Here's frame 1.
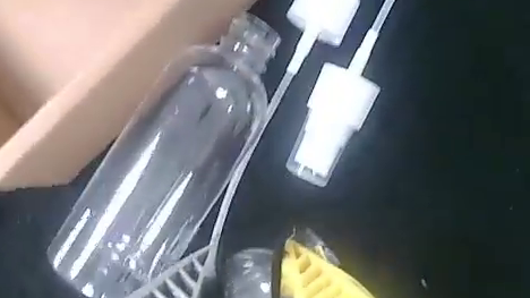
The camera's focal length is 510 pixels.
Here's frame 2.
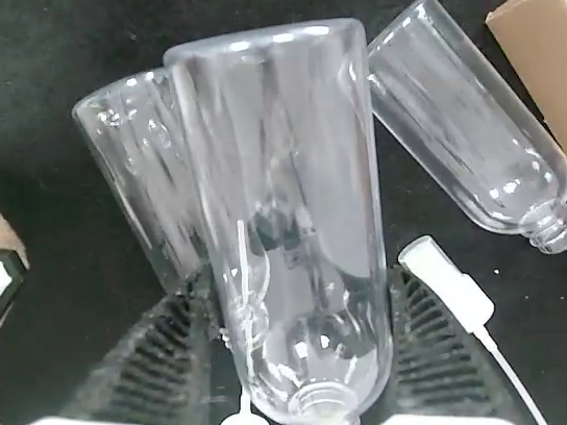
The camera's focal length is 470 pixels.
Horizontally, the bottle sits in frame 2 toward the right.
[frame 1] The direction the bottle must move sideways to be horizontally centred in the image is right.
